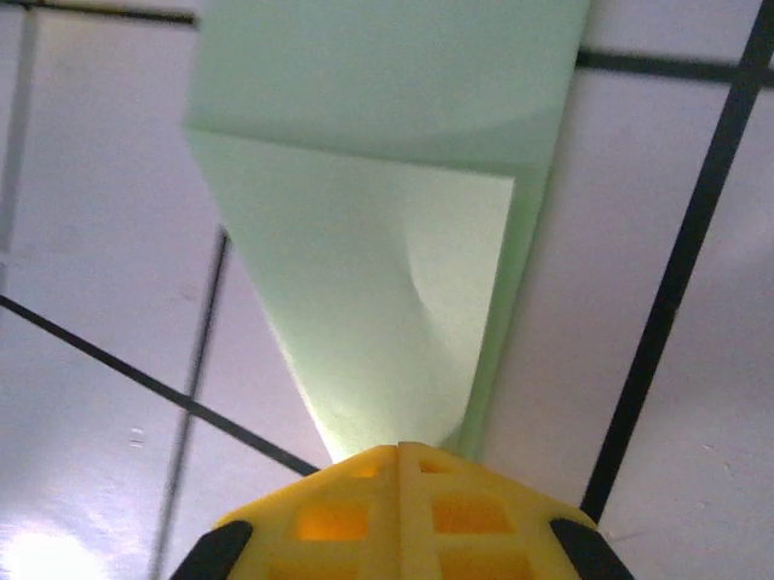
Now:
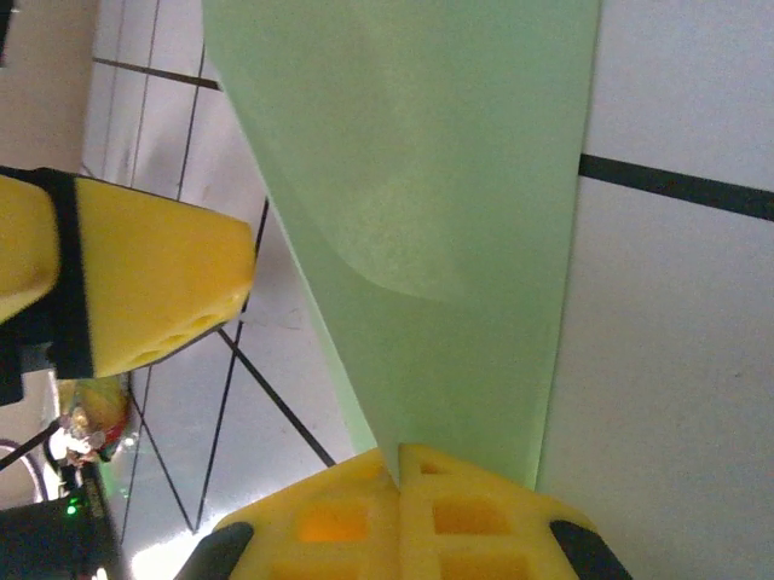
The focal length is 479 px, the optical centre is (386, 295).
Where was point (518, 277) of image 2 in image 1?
[292, 133]
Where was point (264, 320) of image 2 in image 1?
[31, 252]
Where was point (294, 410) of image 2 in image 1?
[83, 335]
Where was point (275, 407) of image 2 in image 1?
[58, 342]
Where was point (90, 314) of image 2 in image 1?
out of view
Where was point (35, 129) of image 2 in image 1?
out of view
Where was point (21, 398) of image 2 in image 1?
out of view
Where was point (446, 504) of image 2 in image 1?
on the gripper
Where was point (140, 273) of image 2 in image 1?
out of view
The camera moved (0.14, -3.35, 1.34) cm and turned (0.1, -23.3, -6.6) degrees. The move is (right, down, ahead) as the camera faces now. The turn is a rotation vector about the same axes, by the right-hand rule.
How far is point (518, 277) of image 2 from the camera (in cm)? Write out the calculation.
In image 1: (292, 133)
Lens distortion: small
With the camera's turn undone = (292, 133) rotated by (-0.1, 23.3, 6.6) degrees = (509, 134)
Disparity in y = 134 - 277 = -143 px
Pixels from centre = 134 - 295 = -161 px
Depth = (focal length * move down - pixels from centre * move ahead) / disparity = (479 * (-3.35) - (-161) * 1.34) / (-143) = (-1604.65 - (-215.74)) / (-143) = -1388.91 / (-143) = 9.7 cm
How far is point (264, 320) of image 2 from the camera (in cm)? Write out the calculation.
In image 1: (31, 252)
Lens distortion: small
With the camera's turn undone = (31, 252) rotated by (-0.1, 23.3, 6.6) degrees = (279, 237)
Disparity in y = 237 - 320 = -83 px
Pixels from centre = 237 - 295 = -58 px
Depth = (focal length * move down - pixels from centre * move ahead) / disparity = (479 * (-3.35) - (-58) * 1.34) / (-83) = (-1604.65 - (-77.72)) / (-83) = -1526.93 / (-83) = 18.4 cm
